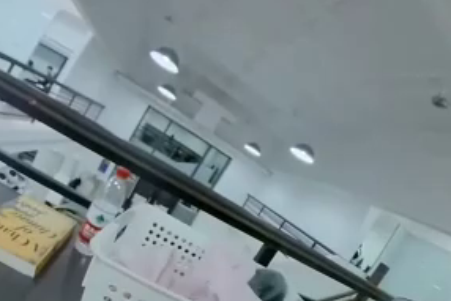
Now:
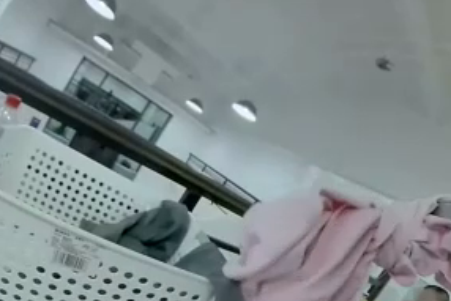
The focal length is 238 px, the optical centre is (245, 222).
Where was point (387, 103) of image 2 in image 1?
[444, 138]
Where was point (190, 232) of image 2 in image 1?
[287, 296]
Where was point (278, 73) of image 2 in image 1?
[332, 115]
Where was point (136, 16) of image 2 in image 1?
[196, 68]
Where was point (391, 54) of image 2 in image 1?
[446, 91]
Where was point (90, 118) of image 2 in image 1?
[182, 182]
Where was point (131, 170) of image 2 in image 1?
[190, 212]
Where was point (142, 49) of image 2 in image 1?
[203, 98]
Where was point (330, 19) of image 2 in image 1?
[380, 60]
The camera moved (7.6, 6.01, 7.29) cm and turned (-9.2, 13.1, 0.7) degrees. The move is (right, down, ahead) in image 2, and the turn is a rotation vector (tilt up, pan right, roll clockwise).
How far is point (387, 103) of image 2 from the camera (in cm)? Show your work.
In image 1: (444, 138)
Lens distortion: too large to triangulate
Depth by eye ≈ 309.3 cm
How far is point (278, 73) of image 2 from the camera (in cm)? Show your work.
In image 1: (332, 115)
Lens distortion: too large to triangulate
Depth by eye ≈ 387.8 cm
